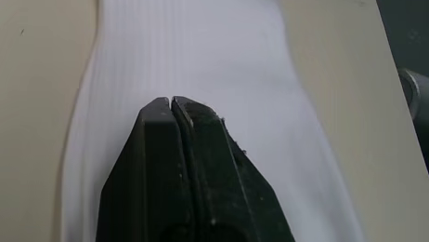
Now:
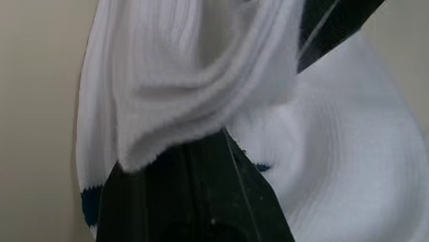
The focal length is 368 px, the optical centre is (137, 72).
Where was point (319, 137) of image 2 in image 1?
hidden
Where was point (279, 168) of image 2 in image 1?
hidden
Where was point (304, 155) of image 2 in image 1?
hidden
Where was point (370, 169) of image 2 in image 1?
hidden
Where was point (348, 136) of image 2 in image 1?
hidden
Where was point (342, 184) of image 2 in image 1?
out of view
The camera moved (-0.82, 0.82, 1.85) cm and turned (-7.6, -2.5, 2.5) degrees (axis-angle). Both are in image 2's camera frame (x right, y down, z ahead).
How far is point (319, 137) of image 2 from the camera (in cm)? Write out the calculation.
Match in image 1: hidden, so can't triangulate
Depth by eye ≈ 10.0 cm
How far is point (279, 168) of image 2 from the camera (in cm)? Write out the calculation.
Match in image 1: hidden, so can't triangulate
Depth by eye ≈ 9.8 cm
